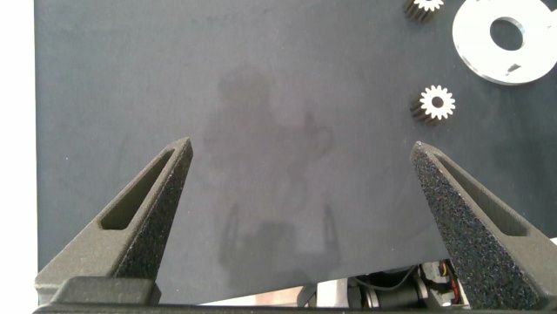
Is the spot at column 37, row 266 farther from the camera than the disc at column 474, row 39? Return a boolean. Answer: False
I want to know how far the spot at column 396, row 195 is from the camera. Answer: About 33.7 cm.
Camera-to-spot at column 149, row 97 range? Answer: About 34.9 cm.
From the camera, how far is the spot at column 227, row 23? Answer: About 37.1 cm.
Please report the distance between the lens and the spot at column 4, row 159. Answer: About 33.1 cm.
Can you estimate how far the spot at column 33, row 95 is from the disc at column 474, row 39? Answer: About 56.7 cm.
